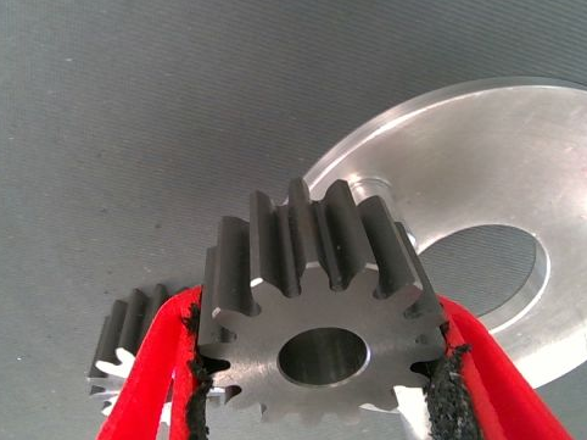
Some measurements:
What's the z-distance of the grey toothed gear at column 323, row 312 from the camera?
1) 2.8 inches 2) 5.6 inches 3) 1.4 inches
1)
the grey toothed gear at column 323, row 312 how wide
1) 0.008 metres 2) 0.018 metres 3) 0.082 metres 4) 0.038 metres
4)
